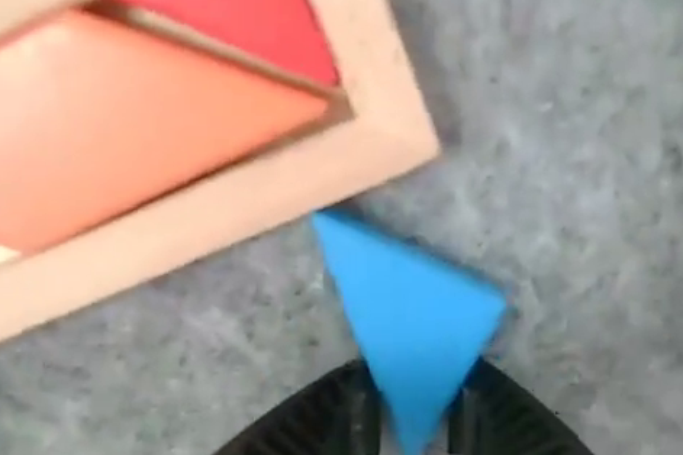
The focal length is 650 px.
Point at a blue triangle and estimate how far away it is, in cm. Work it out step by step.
Pixel: (424, 318)
Opposite edges: (357, 339), (488, 284)
Size in the image = sqrt((488 - 357)^2 + (339 - 284)^2) = 142 px
Real size ≈ 2.3 cm
Depth = focal length * real size / size in the image = 650 * 2.3 / 142 = 10.5 cm
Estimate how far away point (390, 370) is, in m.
0.109
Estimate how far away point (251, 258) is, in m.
0.108
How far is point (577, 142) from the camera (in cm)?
10.5
